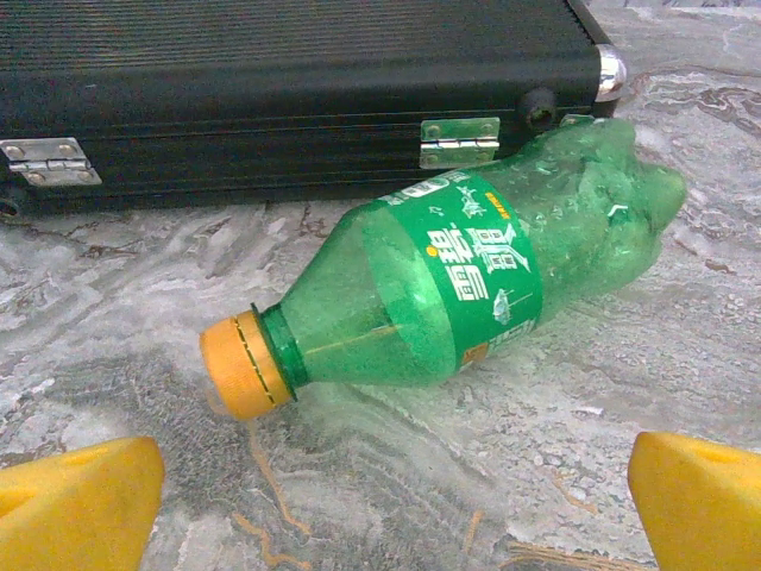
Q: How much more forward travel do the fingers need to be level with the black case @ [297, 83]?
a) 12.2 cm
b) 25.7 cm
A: a
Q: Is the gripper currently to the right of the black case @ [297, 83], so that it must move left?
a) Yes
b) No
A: a
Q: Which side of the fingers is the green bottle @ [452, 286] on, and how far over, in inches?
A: 0.6 in to the right.
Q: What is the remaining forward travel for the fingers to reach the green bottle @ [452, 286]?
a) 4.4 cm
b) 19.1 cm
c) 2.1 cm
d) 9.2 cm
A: a
